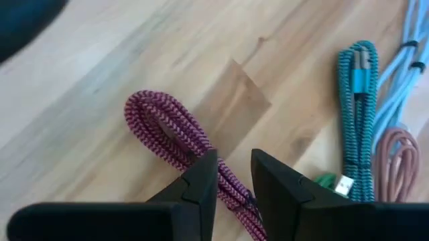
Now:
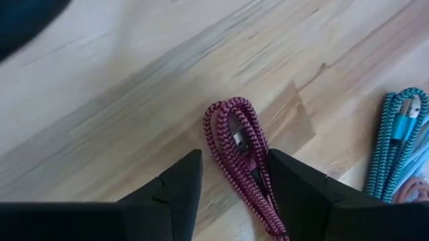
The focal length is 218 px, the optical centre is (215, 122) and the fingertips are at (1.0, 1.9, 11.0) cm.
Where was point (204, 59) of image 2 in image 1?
[140, 56]
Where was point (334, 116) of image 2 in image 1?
[288, 83]
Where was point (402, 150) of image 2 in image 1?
[366, 102]
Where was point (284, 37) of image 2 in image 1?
[213, 22]
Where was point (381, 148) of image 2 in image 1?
[345, 105]
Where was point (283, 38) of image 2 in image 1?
[212, 24]
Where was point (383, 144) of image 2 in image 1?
[346, 101]
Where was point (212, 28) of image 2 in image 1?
[140, 29]
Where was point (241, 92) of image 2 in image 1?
[184, 78]
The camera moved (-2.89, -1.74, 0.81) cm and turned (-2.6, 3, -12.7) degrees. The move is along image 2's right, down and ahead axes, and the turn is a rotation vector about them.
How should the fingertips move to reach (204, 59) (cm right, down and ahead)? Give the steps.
Match in image 1: (140, 56)
Lens distortion: small
Without the rotation = (140, 56) rotated by (2.6, -3, 12.7) degrees = (144, 27)
Shift in x = 144 - 204 = -60 px
Pixels from centre = 144 - 215 = -71 px
Depth = (focal length * move right - pixels from centre * move ahead) / shift = (218 * (-2.89) - (-71) * 0.81) / (-60) = (-630.02 - (-57.51)) / (-60) = -572.51 / (-60) = 9.5 cm
Right of the camera = (x - centre x) * depth / focal length = (204 - 215) * 9.5 / 218 = -0.5 cm
Down from the camera = (y - centre y) * depth / focal length = (59 - 122) * 9.5 / 218 = -2.7 cm
From the fingertips = (right, down, depth) - fingertips = (-0.5, -2.7, 9.5) - (1.0, 1.9, 11.0) = (-1.5, -4.6, -1.5) cm
Between the fingers? no
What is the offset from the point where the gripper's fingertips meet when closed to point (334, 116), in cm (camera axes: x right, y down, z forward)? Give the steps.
Match in image 1: (288, 83)
Lens distortion: small
Without the rotation = (288, 83) rotated by (2.6, -3, 12.7) degrees = (284, 89)
Shift in x = 284 - 334 = -50 px
Pixels from centre = 284 - 215 = 69 px
Depth = (focal length * move right - pixels from centre * move ahead) / shift = (218 * (-2.89) - 69 * 0.81) / (-50) = (-630.02 - 55.89) / (-50) = -685.91 / (-50) = 13.7 cm
Right of the camera = (x - centre x) * depth / focal length = (334 - 215) * 13.7 / 218 = 7.5 cm
Down from the camera = (y - centre y) * depth / focal length = (116 - 122) * 13.7 / 218 = -0.4 cm
From the fingertips = (right, down, depth) - fingertips = (7.5, -0.4, 13.7) - (1.0, 1.9, 11.0) = (6.5, -2.3, 2.7) cm
Between the fingers? no
